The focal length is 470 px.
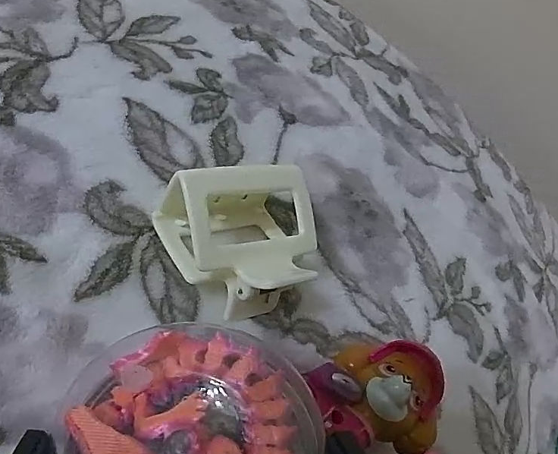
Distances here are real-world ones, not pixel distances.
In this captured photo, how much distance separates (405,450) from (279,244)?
0.089 m

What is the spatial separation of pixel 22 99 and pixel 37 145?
1.01 inches

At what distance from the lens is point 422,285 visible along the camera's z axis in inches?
9.11

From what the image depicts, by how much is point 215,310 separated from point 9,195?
0.085 metres

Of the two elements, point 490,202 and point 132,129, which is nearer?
point 132,129

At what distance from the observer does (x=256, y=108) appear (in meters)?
0.228

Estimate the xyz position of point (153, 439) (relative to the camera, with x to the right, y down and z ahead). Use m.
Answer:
(-0.028, 0.049, 0.098)

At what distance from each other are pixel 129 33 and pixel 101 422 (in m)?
0.189

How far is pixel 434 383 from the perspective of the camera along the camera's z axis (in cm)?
15.9

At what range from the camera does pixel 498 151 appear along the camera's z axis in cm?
37.6

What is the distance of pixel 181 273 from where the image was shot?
0.521 ft

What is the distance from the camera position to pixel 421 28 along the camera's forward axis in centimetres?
36.6

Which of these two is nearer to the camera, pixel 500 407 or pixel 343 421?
pixel 343 421

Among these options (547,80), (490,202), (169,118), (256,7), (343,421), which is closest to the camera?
(343,421)

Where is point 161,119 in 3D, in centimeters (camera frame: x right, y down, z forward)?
(-4.8, -4.7, 19.4)

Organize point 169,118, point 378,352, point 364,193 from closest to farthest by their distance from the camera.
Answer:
point 378,352, point 169,118, point 364,193

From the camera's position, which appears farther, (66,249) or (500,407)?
(500,407)

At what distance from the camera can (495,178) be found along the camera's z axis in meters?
0.346

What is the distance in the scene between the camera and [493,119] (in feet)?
1.287

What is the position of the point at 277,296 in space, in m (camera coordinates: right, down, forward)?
(0.000, 0.026, 0.177)

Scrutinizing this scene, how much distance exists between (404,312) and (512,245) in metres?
0.150

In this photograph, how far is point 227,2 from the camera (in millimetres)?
270

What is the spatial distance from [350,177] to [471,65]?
22.4cm
